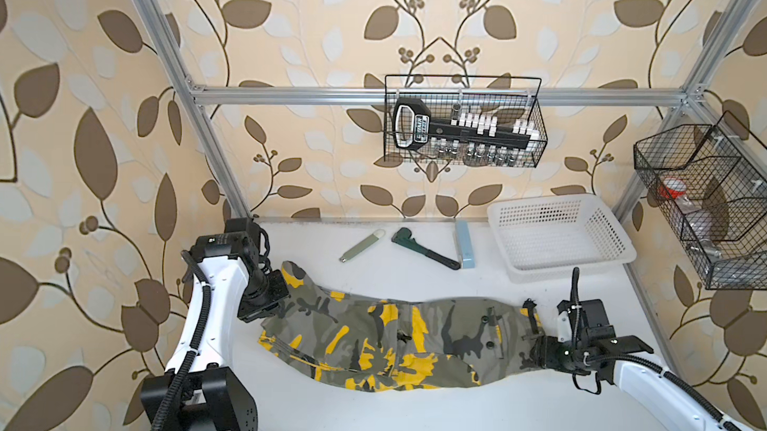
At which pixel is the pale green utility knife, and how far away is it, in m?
(369, 240), 1.170 m
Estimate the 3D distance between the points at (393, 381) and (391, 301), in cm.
22.8
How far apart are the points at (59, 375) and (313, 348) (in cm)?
42.5
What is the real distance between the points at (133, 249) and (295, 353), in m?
0.385
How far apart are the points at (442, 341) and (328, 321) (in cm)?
27.8
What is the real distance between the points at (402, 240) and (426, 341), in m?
0.344
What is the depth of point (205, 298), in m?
0.494
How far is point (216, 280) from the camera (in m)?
0.526
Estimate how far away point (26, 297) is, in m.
0.566
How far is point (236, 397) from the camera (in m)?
0.450
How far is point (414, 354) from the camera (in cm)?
92.4
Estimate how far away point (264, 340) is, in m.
0.780
